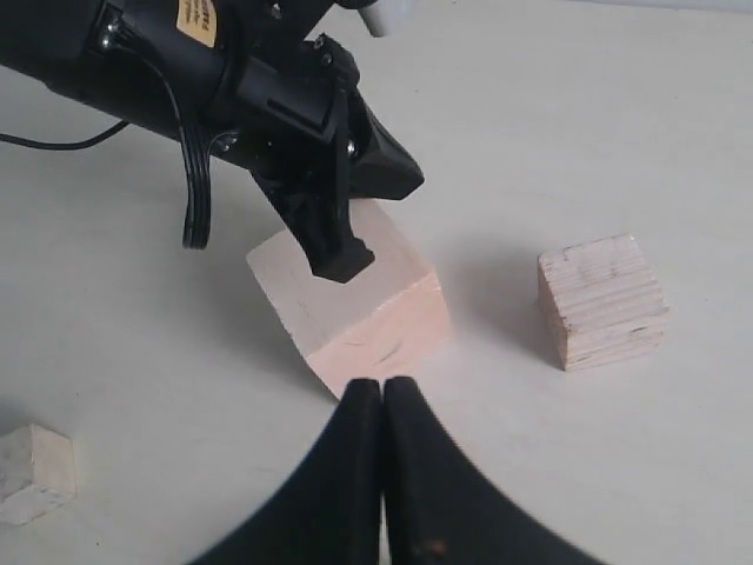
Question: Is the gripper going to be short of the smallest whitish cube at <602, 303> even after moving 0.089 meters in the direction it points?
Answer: Yes

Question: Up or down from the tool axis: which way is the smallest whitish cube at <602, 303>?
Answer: To aim directly at the smallest whitish cube at <602, 303>, the end effector must shift, in its own frame, down.

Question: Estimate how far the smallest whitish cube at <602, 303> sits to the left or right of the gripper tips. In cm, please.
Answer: The left/right gap between the gripper fingers and the smallest whitish cube at <602, 303> measures 11.6 centimeters to the right.

